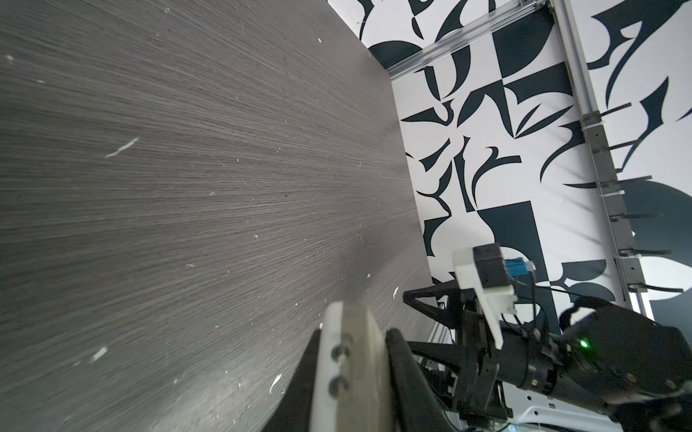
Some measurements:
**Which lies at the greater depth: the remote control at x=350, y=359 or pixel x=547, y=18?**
pixel x=547, y=18

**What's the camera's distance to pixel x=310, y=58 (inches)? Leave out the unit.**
15.0

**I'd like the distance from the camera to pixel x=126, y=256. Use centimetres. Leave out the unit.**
15.1

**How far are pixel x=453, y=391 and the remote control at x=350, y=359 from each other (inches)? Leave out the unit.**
9.4

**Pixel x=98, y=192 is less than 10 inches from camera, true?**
Yep.

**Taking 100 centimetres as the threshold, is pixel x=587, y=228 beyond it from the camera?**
Nope.

